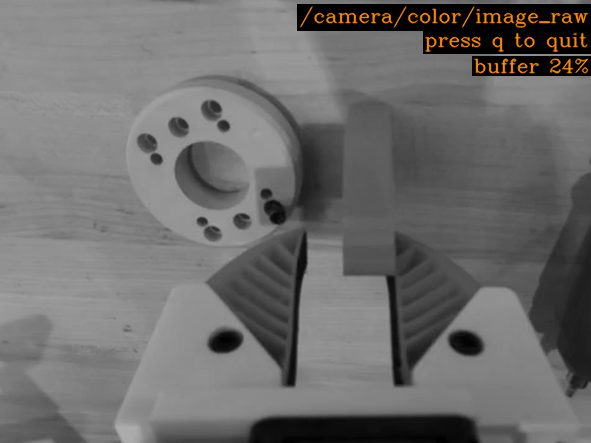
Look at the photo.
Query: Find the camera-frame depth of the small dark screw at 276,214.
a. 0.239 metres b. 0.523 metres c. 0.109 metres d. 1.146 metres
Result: a
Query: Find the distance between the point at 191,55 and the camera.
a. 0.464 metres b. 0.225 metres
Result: b
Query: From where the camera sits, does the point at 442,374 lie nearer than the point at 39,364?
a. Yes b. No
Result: a
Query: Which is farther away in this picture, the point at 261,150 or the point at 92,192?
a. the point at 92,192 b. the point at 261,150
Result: a
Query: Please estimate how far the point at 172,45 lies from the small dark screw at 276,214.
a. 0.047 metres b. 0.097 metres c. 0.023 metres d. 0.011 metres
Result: b
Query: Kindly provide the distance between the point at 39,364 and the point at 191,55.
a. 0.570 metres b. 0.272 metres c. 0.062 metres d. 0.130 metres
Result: b
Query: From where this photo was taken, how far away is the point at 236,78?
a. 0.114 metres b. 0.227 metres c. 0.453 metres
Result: b
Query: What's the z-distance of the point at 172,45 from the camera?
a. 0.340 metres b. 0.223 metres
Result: b
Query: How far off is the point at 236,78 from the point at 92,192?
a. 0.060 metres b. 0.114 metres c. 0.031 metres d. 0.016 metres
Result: b
